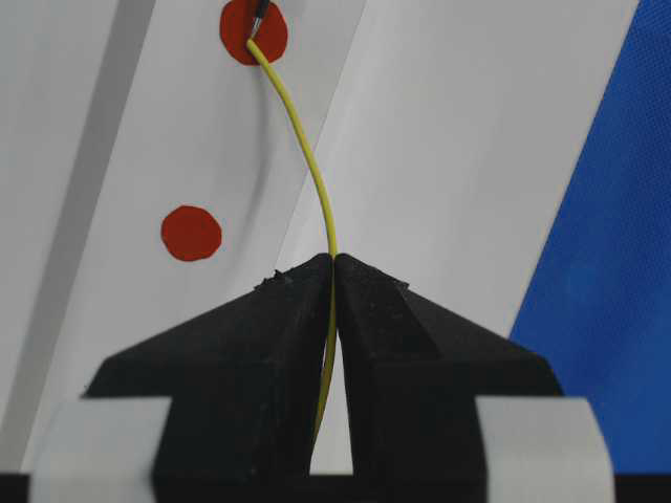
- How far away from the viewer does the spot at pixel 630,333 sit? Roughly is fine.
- 24 centimetres
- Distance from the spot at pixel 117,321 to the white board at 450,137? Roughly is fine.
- 12 centimetres
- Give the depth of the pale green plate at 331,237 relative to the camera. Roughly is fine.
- pale green plate not found
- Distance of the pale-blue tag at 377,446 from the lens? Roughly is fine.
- not in the image
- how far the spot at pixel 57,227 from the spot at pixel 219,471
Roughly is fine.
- 17 centimetres
